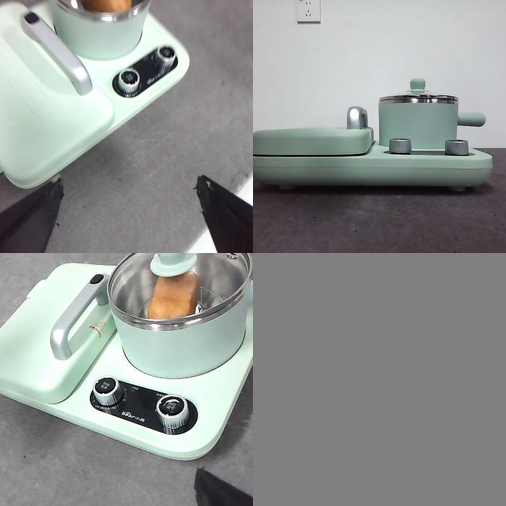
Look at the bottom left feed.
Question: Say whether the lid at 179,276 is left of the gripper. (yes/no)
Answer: No.

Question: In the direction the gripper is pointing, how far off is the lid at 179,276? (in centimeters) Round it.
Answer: Roughly 29 centimeters.

